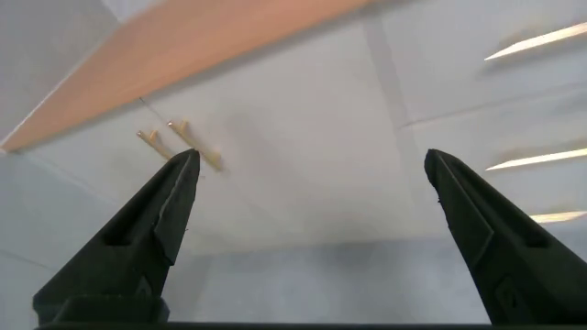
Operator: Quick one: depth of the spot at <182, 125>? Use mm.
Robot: 530 mm
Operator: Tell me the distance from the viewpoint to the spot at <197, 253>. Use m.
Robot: 1.098 m
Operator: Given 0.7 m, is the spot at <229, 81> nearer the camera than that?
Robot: Yes
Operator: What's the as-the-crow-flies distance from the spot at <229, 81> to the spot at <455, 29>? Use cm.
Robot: 29.7 cm
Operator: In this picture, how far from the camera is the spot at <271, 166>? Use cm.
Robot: 59.7 cm
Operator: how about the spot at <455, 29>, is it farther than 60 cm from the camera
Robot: No
